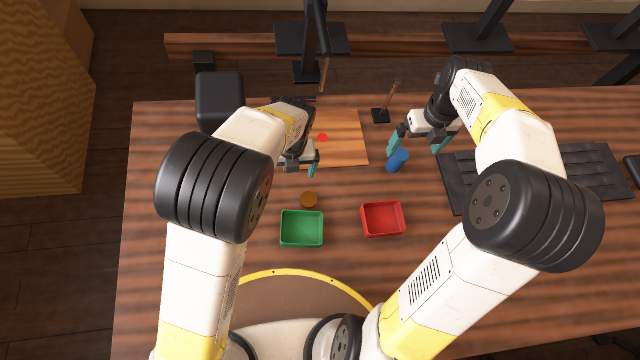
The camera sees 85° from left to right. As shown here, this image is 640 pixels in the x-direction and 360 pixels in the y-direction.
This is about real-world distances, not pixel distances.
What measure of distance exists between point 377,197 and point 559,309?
0.62 metres

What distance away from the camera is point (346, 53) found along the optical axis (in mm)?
1332

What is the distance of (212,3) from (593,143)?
228.8cm

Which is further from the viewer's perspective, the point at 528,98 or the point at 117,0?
the point at 117,0

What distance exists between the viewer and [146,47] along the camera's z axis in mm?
2208

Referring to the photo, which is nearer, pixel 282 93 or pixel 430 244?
pixel 430 244

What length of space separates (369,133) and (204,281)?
909 mm

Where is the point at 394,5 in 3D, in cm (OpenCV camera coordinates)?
(54.7, -128.1, 258.6)

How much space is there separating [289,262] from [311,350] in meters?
0.29

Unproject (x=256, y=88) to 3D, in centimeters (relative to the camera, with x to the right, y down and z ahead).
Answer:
(-39.4, -56.7, 218.4)

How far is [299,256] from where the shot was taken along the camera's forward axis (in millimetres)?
1004

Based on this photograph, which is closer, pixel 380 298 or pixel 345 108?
pixel 380 298

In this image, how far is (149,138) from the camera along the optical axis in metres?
1.10

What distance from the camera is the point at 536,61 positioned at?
8.541ft

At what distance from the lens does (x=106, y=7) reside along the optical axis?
228.7 cm

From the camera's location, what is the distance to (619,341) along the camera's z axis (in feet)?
5.64

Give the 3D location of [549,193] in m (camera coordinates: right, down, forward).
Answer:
(0.221, 0.013, 0.340)

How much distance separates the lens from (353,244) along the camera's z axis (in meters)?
1.04

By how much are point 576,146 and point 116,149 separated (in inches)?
83.39

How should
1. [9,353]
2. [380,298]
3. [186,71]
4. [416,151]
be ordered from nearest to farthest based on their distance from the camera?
[380,298] < [416,151] < [9,353] < [186,71]

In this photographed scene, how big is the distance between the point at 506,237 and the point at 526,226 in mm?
20

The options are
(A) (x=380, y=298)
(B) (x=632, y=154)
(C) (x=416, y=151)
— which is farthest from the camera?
(B) (x=632, y=154)

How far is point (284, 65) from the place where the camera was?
7.504 ft
